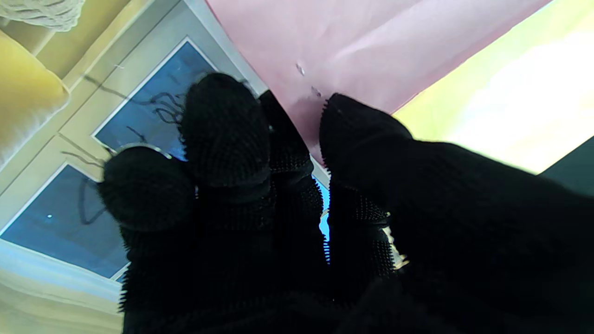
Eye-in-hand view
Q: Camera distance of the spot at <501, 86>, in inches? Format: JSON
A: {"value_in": 18.9}
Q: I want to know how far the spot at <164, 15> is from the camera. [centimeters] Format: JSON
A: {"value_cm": 35.2}
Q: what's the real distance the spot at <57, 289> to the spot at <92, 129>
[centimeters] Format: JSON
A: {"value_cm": 40.1}
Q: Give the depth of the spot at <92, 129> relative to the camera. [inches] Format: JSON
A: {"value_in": 15.9}
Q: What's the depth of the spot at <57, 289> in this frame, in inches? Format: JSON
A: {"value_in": 21.3}
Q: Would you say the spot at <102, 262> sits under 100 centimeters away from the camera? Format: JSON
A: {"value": true}
